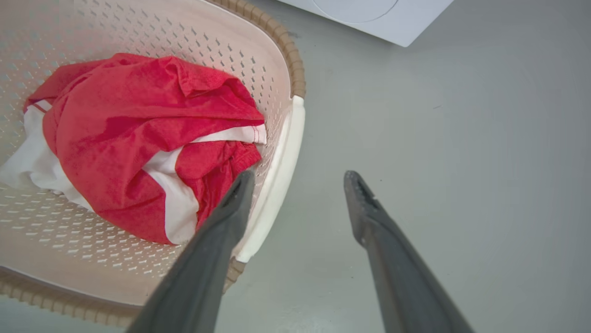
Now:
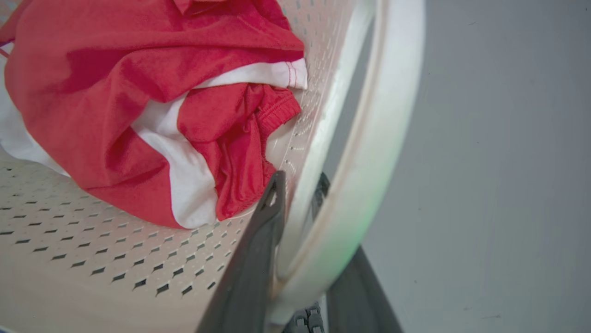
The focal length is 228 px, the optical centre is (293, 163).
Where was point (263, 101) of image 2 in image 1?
[235, 152]
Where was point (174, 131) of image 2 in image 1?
[172, 171]
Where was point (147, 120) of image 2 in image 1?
[153, 163]
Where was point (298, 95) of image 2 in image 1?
[260, 148]
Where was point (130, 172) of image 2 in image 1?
[139, 199]
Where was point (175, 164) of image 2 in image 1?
[171, 194]
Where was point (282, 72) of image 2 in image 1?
[249, 133]
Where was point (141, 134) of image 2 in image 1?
[150, 172]
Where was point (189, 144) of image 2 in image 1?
[181, 180]
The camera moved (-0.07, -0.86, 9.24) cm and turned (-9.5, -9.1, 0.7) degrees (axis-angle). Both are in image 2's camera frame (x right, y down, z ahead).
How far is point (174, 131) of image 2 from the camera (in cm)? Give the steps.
Same point in image 1: (172, 171)
Lens distortion: small
Without the rotation = (172, 171) rotated by (9.5, 9.1, -0.7) degrees = (214, 135)
Shift in x = 214 − 174 = 40 px
Pixels from centre = 214 − 293 = -79 px
Depth = (focal length × move right − pixels from centre × move ahead) / shift = (228 × (-0.07) − (-79) × 9.24) / 40 = (-15.96 − (-729.96)) / 40 = 714 / 40 = 17.9 cm
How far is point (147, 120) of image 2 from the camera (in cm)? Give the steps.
Same point in image 1: (153, 163)
Lens distortion: small
Without the rotation = (153, 163) rotated by (9.5, 9.1, -0.7) degrees = (197, 128)
Shift in x = 197 − 147 = 50 px
Pixels from centre = 197 − 293 = -96 px
Depth = (focal length × move right − pixels from centre × move ahead) / shift = (228 × (-0.07) − (-96) × 9.24) / 50 = (-15.96 − (-887.04)) / 50 = 871.08 / 50 = 17.4 cm
